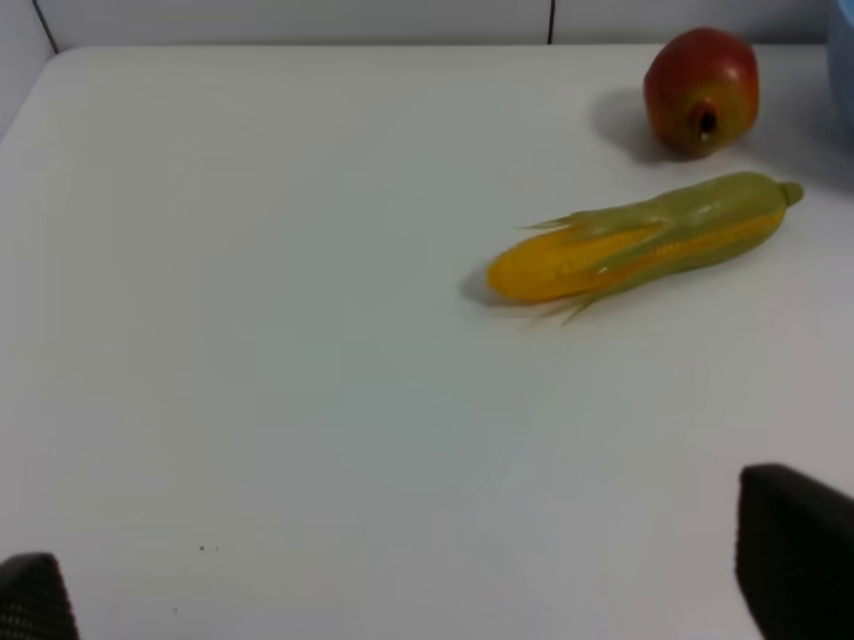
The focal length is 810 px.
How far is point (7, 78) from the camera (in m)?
0.558
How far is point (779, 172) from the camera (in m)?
0.508
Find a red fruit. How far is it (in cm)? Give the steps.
Location: (701, 83)
Opposite edges: (701, 28), (701, 155)
Size in pixels = 155 - 28 = 127 px
Real size ≈ 7.3 cm
Depth = focal length * real size / size in pixels = 810 * 7.3 / 127 = 46.6 cm
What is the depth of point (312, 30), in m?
0.600
